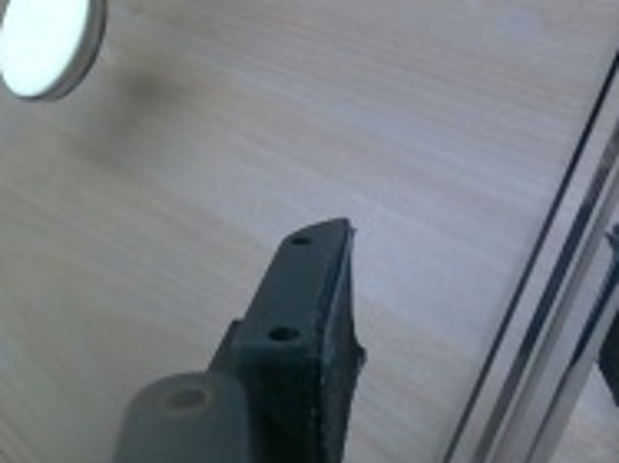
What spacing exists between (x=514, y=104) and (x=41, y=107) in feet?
0.483

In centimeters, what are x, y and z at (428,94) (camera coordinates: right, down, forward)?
(2.6, -3.0, 15.4)

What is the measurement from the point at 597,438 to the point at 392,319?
44mm

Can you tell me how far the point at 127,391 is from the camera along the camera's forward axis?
6.39 inches

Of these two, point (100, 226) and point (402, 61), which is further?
point (100, 226)

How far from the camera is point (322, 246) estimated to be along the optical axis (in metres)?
0.098

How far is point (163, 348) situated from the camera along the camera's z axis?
163 mm

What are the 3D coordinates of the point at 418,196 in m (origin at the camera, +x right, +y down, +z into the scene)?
(0.023, -0.007, 0.145)

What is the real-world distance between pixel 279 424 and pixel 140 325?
0.329 ft

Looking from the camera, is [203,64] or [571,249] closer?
[571,249]

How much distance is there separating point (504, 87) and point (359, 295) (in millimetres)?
52

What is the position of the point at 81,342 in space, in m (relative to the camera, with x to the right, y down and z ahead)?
(-0.053, 0.026, 0.178)

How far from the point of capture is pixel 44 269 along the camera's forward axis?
0.640 feet

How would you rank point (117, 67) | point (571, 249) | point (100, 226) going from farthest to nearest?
point (117, 67) → point (100, 226) → point (571, 249)

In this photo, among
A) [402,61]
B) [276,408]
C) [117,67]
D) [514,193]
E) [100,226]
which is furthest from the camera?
[117,67]

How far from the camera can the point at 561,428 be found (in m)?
0.107

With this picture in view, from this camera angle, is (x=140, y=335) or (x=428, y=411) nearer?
(x=428, y=411)

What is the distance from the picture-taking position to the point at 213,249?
6.62 inches

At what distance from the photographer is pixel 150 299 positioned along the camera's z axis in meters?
0.172

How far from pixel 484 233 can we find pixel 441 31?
2.05 inches

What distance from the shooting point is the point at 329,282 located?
0.292 ft

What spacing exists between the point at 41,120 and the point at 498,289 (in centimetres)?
15.3

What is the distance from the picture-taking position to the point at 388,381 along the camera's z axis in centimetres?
13.2
